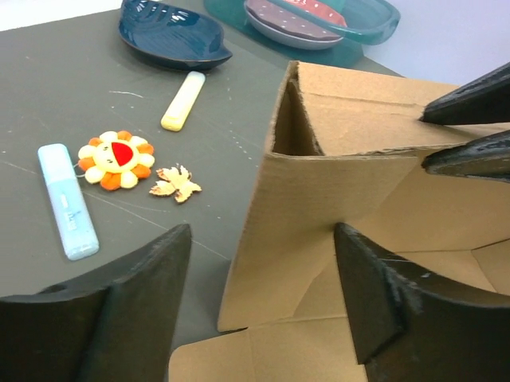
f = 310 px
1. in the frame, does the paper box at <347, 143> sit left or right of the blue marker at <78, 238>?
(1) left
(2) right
2
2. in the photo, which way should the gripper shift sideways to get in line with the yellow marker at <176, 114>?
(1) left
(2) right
1
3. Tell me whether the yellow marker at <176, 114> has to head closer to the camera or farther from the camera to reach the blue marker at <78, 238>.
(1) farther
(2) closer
2
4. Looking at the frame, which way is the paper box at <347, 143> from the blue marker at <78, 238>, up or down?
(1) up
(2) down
1
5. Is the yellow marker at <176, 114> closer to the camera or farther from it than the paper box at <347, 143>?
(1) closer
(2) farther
2
